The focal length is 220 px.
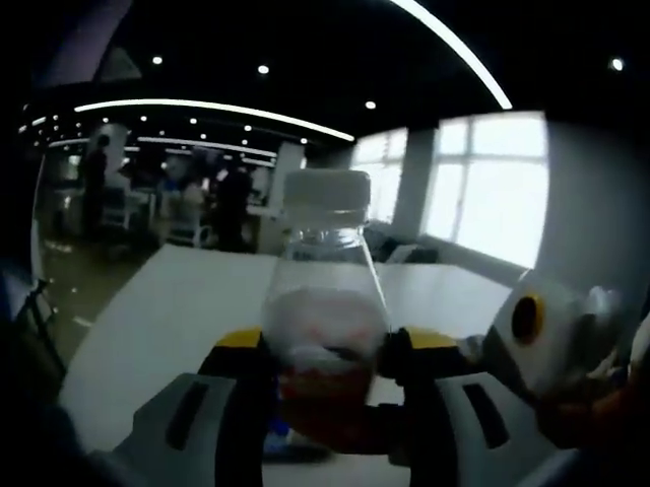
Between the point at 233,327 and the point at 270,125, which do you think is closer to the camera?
the point at 233,327

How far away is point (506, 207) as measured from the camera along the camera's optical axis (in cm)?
177.6

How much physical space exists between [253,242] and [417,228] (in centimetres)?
246.7

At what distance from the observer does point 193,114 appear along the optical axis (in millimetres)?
3634

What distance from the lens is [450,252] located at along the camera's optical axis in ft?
8.026

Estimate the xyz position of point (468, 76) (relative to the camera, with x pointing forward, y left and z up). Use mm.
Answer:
(1733, -1712, 2037)

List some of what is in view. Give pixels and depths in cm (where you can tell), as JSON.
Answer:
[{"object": "clear water bottle", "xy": [326, 325]}, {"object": "white table", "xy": [172, 304], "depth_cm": 46.8}]

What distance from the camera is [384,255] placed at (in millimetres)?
2710

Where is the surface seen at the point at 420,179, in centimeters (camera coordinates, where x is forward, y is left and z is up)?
(292.7, -129.6, 86.7)

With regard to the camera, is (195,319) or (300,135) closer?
(195,319)

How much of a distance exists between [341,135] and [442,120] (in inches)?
86.00

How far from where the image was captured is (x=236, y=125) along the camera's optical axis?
434.8cm

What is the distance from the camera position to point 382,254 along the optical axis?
8.937ft

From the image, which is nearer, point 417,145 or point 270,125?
point 417,145

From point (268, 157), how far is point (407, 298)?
241.21 inches

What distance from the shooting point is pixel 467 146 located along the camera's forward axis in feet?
7.288

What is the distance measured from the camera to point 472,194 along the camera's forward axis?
2.190 meters

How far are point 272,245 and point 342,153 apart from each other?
10.548 feet
